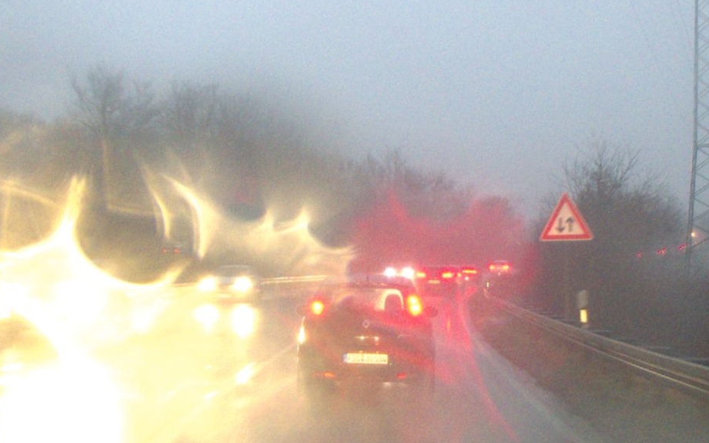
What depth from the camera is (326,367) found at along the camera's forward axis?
13682 mm

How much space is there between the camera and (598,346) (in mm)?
17992

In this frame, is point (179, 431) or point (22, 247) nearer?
point (179, 431)

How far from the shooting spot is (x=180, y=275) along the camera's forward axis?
52.1 metres

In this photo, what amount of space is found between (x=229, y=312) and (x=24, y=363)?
79.7 feet

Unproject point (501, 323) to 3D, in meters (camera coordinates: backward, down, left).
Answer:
(-20.05, 1.58, -2.37)

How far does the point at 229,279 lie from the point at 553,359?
3297cm

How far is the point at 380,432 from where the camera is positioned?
44.6 ft

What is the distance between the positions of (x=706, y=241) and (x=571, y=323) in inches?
125

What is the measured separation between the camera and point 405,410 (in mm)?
13610

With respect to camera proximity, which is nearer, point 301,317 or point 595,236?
point 301,317

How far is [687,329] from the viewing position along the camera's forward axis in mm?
25242

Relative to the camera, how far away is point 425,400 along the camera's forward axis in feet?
44.5

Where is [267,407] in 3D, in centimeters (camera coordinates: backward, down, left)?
(-1347, 193, 94)

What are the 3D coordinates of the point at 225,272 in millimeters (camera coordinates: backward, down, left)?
(-50256, 1975, 5184)

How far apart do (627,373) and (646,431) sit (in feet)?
20.8

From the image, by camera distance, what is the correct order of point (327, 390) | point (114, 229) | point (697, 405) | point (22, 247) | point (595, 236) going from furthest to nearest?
point (114, 229) > point (22, 247) > point (595, 236) > point (327, 390) > point (697, 405)

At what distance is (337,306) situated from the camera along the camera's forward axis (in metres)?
13.7

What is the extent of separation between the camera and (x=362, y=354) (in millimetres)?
13712

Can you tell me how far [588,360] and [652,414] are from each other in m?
5.02

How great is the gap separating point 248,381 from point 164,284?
38927mm

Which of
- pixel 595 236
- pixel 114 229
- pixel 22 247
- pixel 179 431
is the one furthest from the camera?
pixel 114 229

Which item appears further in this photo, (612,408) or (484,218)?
(484,218)
